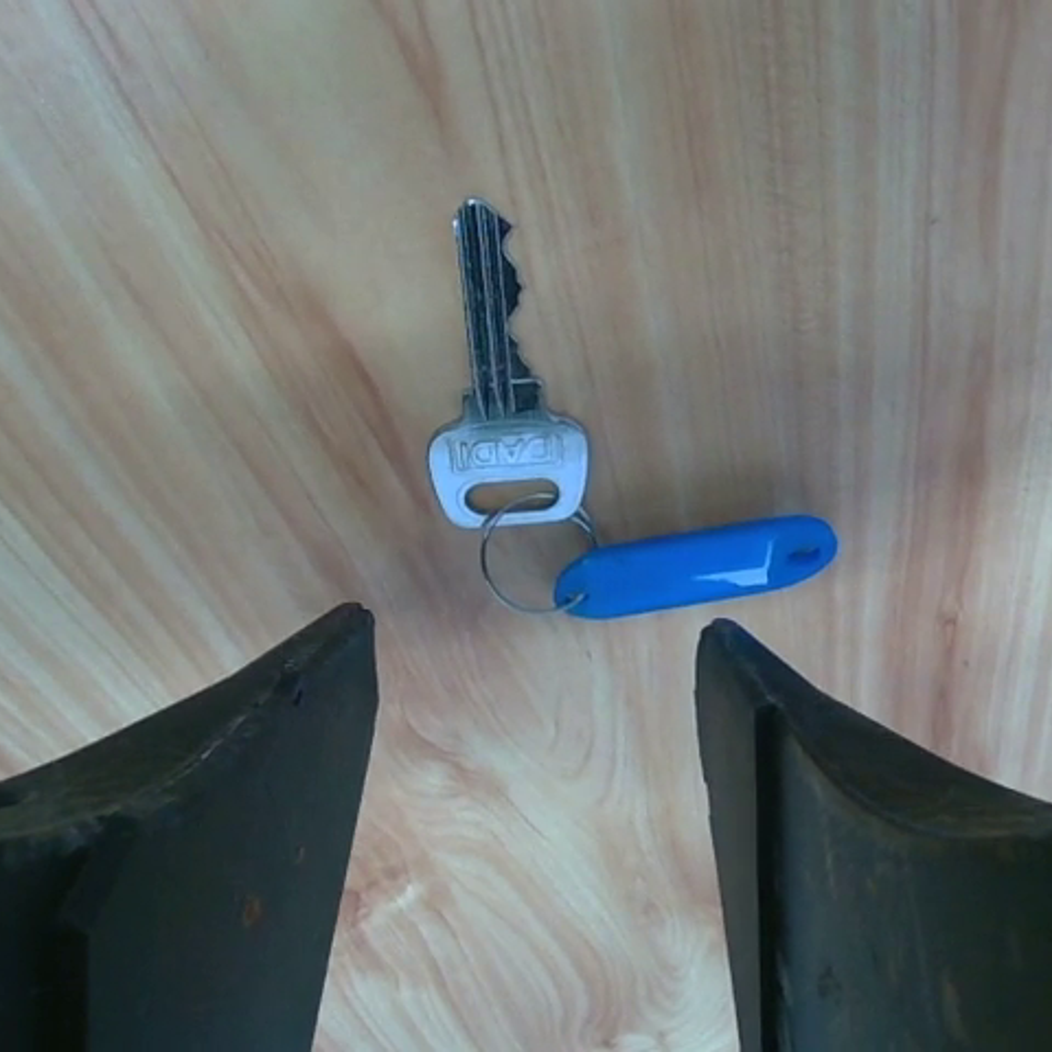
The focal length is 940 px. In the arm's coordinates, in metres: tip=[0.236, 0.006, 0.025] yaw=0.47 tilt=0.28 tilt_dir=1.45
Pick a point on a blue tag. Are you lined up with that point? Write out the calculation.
Blue tag: at (737, 559)
Where the gripper would land: (520, 569)
Error right in the image ~ 0.035 m
Error up in the image ~ 0.003 m
Image right, in the arm's axes = (cos(yaw), sin(yaw)) = (cos(0.47), sin(0.47)) = (0.892, 0.453)
Image up, in the arm's axes = (-sin(yaw), cos(yaw)) = (-0.453, 0.892)
Move = error right * image right + error up * image up = 0.035 * (0.892, 0.453) + 0.003 * (-0.453, 0.892) = (0.030, 0.019) m
Target = tip + move = (0.236, 0.006) + (0.030, 0.019) = (0.266, 0.025) m
Distance to move = sqrt(0.030**2 + 0.019**2) = 0.036 m
Lined up (within 0.02 m)? 0.036 >= 0.02, so no
